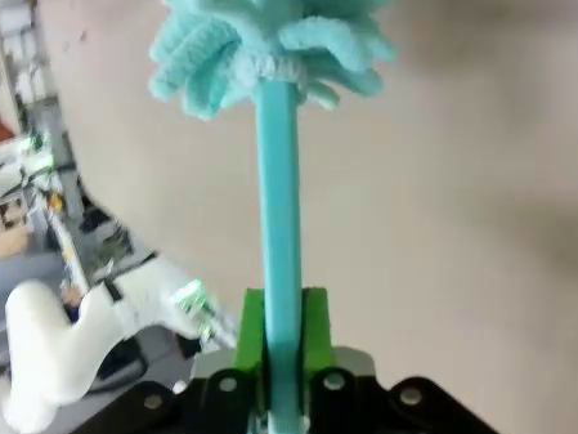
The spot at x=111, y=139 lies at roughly 63.6 centimeters from the camera.
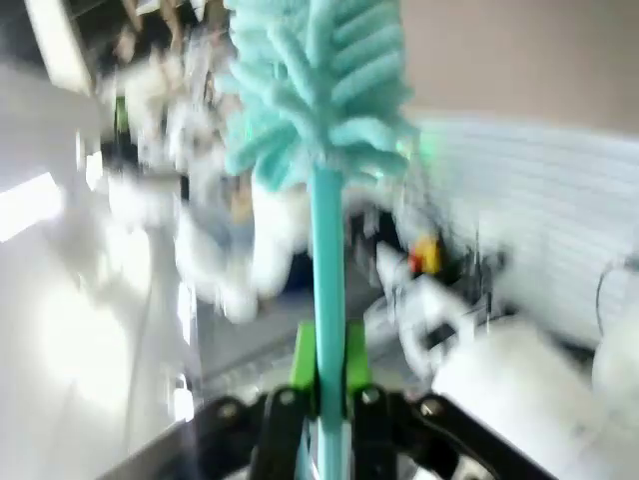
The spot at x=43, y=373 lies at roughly 184.6 centimeters from the camera.
